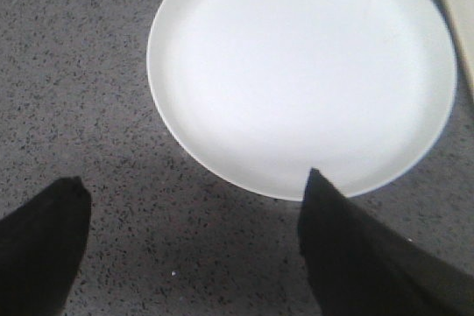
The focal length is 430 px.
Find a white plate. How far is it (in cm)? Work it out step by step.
Location: (300, 54)
Opposite edges: (149, 79), (454, 53)
Span in pixels = √((454 − 149)² + (79 − 53)²) = 306 px
Real span ≈ 19.1 cm
Depth = focal length × real span ÷ span in pixels = 430 × 19.1 ÷ 306 = 26.8 cm
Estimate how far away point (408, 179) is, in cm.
25.1
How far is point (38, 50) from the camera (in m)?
0.309
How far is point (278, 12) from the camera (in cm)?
30.0
